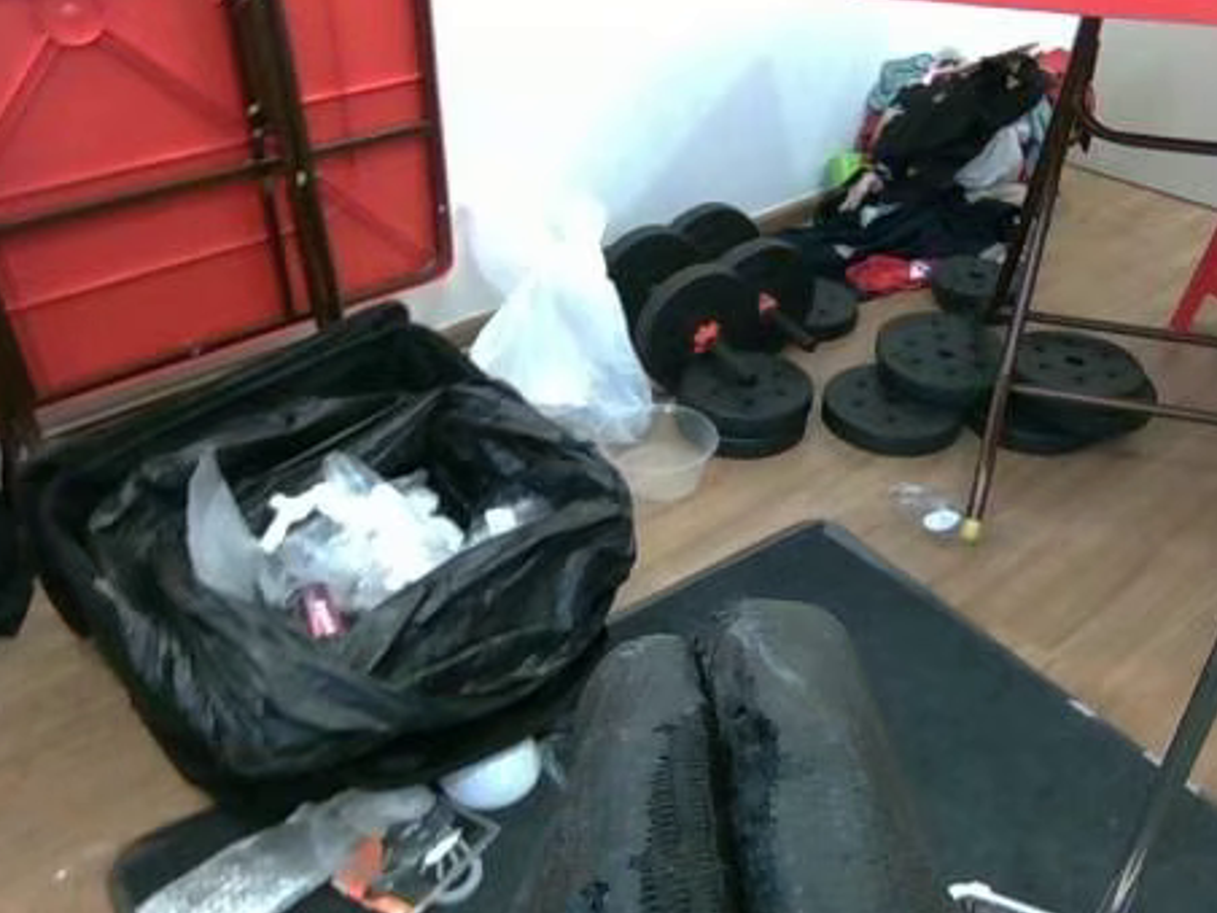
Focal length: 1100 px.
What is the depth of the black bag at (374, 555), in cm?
102.3
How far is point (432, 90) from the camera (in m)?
1.406
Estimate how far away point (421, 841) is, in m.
1.015
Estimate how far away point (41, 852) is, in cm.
102.0
